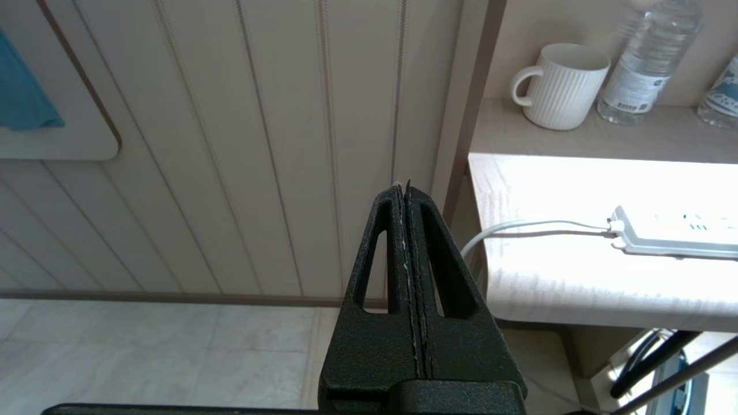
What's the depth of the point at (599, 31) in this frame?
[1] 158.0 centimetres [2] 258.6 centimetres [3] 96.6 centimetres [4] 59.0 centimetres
[4]
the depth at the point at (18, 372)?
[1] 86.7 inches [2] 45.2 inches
[2]
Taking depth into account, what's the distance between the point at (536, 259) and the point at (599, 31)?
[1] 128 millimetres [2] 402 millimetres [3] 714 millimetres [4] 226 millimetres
[2]
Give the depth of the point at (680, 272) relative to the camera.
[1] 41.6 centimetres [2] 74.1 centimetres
[1]
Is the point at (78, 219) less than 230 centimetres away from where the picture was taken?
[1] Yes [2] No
[1]
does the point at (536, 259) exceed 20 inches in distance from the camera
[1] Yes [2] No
[2]
